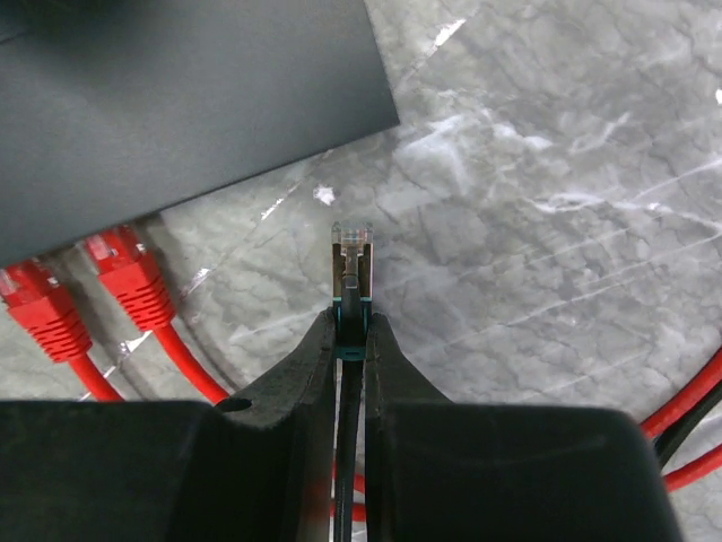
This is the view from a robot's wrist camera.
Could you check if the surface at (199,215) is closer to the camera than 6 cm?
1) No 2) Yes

1)

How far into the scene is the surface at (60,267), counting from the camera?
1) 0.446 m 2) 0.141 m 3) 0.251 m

2)

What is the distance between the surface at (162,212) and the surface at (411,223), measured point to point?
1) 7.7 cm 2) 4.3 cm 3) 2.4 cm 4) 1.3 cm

1)

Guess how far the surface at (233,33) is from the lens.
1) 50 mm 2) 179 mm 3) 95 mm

3)

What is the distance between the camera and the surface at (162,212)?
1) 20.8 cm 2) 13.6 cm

2)

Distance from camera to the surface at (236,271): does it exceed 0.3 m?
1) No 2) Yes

1)

